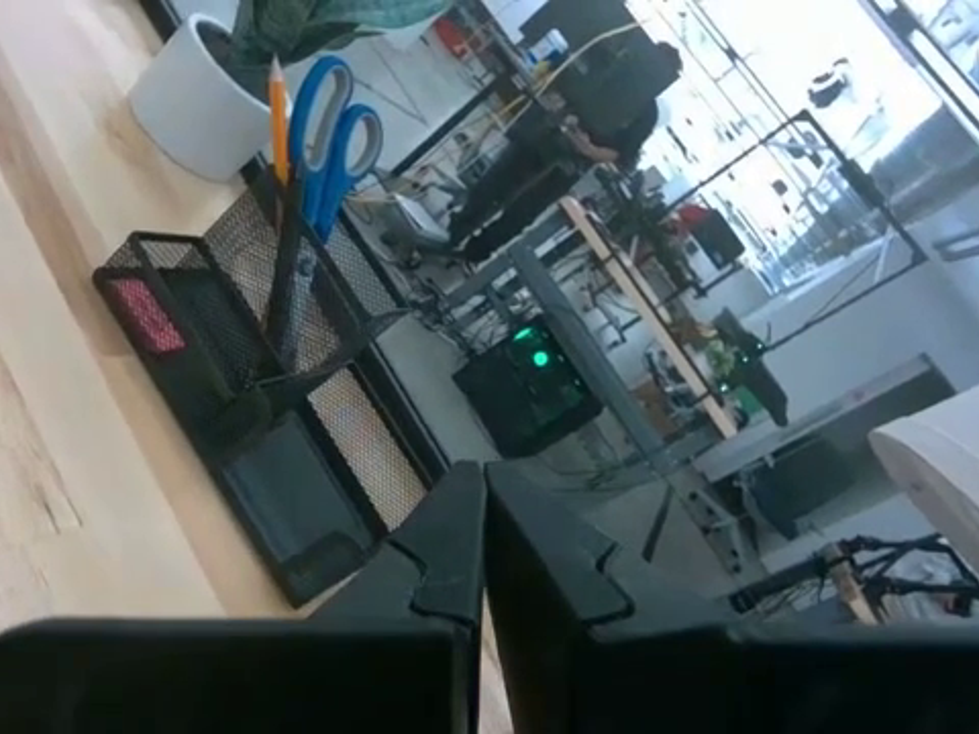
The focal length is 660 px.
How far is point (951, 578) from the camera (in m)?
3.06
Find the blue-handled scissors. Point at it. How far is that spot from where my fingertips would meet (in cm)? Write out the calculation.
Where the fingertips would meet: pixel (482, 483), depth ≈ 10.9 cm
Blue-handled scissors: pixel (327, 172), depth ≈ 37.5 cm
Ahead = object depth - fingertip depth = 37.5 - 10.9 = 26.6 cm
Right of the fingertips ≈ -6.2 cm
Down from the fingertips ≈ -13.1 cm
Straight-line distance = √(ahead² + right² + down²) = √(26.6² + (-6.2)² + (-13.1)²) = 30.3 cm
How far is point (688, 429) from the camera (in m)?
3.03
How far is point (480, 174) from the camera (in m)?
3.33
